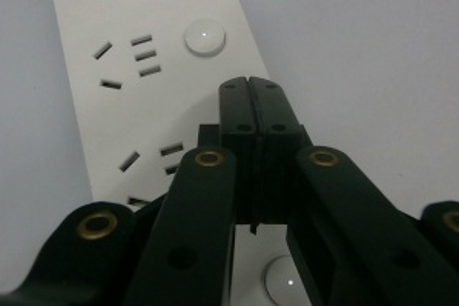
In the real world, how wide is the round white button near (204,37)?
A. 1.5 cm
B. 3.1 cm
A.
